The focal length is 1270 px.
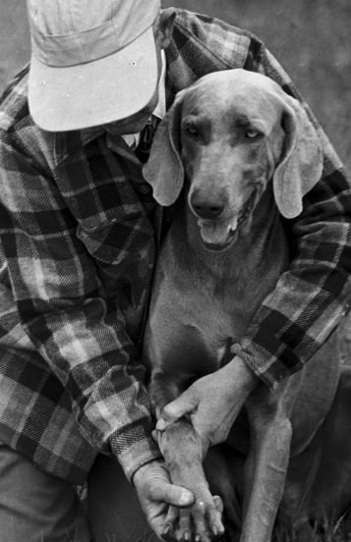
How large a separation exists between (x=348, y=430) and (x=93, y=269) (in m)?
0.85

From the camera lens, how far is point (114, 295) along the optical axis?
10.3ft

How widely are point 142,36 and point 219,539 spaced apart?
1360mm

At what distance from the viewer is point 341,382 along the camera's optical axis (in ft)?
11.0

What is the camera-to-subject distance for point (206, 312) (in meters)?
2.93

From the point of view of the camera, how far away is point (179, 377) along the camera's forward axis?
302cm

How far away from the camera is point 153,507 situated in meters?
2.73

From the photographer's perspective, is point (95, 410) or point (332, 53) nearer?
point (95, 410)

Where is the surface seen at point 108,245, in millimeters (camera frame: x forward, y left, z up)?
(2985, 158, 59)

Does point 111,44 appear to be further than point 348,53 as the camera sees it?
No

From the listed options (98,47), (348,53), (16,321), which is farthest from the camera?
(348,53)

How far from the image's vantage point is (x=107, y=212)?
9.66ft

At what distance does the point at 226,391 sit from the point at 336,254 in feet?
1.38

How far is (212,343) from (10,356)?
60 cm

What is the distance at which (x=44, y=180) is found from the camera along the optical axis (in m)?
2.94

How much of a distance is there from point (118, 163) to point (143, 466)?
2.30 feet

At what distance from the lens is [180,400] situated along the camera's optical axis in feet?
9.24

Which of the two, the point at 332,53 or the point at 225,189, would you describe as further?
the point at 332,53

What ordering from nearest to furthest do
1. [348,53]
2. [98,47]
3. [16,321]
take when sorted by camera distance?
1. [98,47]
2. [16,321]
3. [348,53]

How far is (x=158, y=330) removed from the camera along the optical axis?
2965 mm

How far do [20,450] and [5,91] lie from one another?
0.92 meters

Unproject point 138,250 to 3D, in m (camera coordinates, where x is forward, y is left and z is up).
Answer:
(3.04, 0.09, 0.05)

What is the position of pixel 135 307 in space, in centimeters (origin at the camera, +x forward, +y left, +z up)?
(313, 10, -9)
